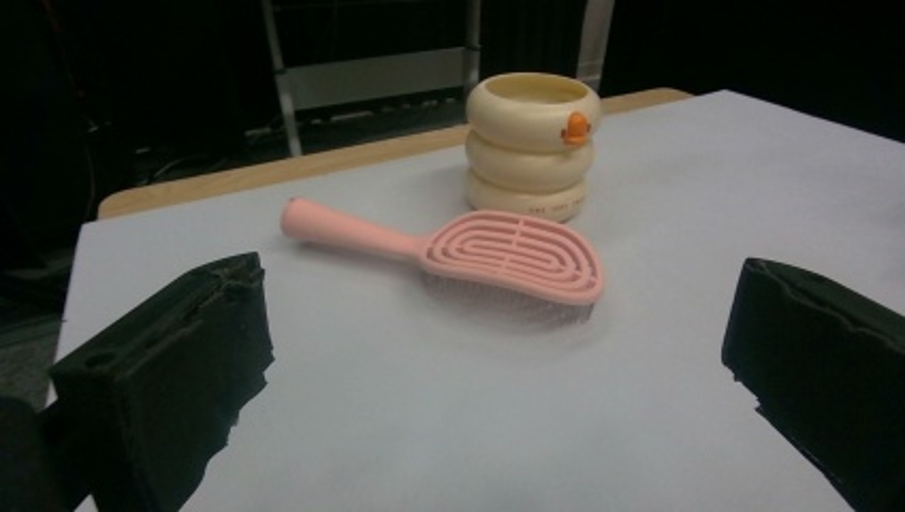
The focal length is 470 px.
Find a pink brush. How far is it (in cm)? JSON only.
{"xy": [511, 250], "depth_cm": 29.3}
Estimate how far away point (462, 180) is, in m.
0.441
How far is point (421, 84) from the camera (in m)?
1.868
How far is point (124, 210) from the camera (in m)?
0.427
